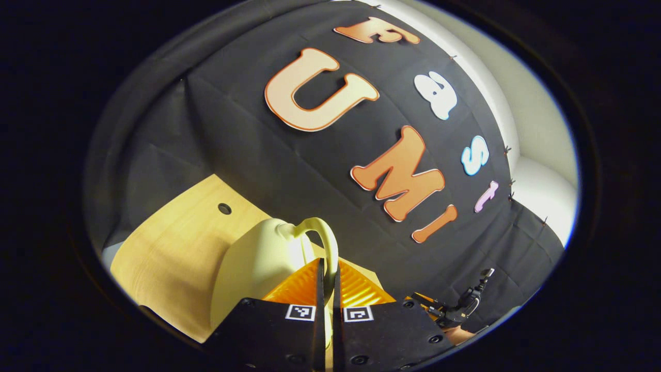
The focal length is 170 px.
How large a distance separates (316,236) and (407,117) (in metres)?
0.691

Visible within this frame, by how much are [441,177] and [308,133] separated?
0.590m

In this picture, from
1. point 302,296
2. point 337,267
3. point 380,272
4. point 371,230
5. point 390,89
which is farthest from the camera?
point 380,272

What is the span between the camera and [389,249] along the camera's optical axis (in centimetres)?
77.2

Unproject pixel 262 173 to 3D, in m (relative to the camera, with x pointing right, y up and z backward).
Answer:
(-0.247, 0.061, -0.556)

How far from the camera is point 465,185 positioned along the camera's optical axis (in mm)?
648

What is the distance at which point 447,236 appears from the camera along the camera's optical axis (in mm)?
799

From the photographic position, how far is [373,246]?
761 mm

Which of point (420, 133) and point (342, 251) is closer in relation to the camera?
point (420, 133)

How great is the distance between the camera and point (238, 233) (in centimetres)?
51.2

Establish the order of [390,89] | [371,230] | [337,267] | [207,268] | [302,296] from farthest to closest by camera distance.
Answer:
[371,230] > [390,89] > [207,268] > [337,267] > [302,296]

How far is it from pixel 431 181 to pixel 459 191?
0.807 ft

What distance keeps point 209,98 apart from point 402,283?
1676 mm

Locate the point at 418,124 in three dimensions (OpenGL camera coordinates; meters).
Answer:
(0.322, 0.266, -0.498)

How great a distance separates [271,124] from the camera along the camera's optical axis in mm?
466

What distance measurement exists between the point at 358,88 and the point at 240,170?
52.6 cm

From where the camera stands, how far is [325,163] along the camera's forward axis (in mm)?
543

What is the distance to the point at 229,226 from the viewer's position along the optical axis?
1.653 feet

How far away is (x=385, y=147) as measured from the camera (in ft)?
1.734

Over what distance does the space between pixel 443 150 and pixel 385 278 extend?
37.17 inches

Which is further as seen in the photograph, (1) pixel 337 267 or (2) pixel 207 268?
(2) pixel 207 268

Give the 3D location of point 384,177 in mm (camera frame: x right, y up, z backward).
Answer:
(202, 42, -580)

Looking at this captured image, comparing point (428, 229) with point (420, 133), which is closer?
point (420, 133)
